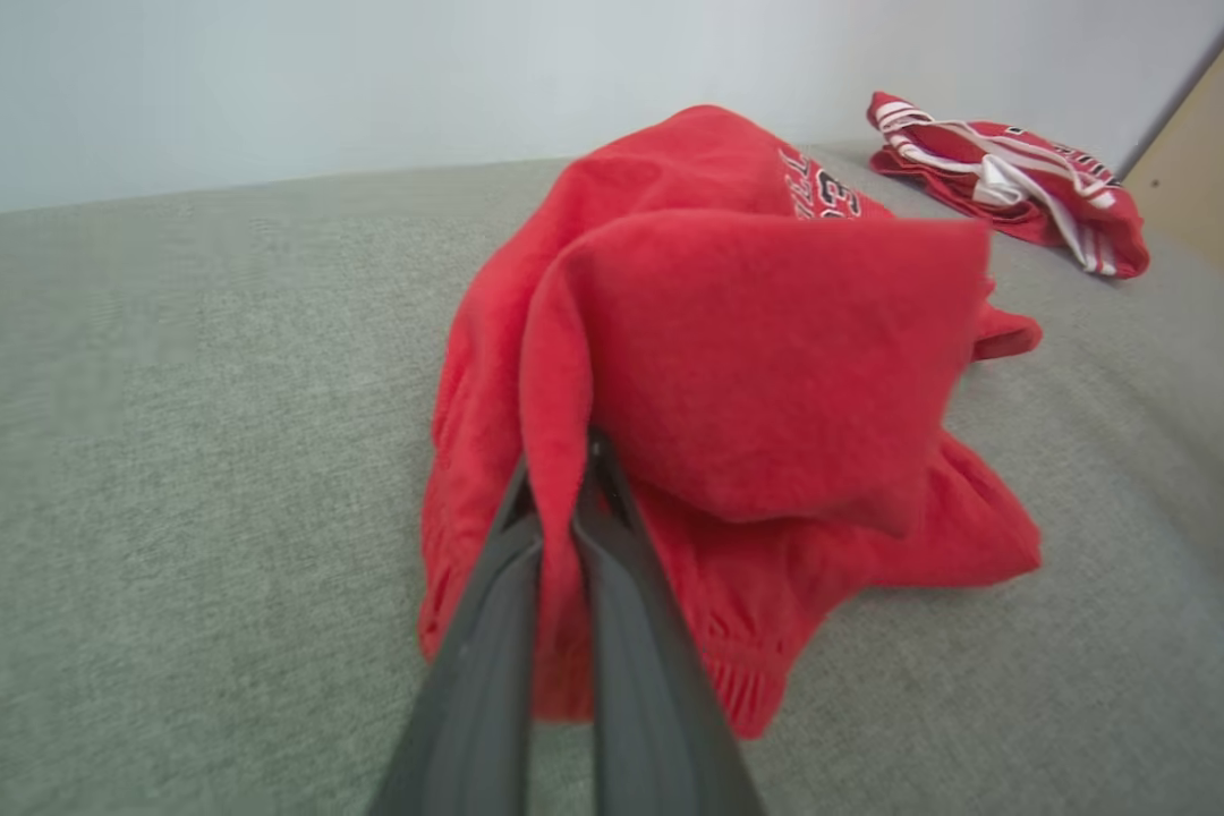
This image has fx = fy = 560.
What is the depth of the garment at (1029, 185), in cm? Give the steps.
Physical size ≈ 18.0 cm
Edges: (867, 111), (1142, 237)
Size in the image = √((1142 - 867)² + (237 - 111)²) = 302 px
Depth = focal length · physical size / size in the image = 560 · 18.0 / 302 = 33.4 cm
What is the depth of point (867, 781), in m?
0.12
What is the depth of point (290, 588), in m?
0.13
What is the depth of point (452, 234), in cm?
24.3
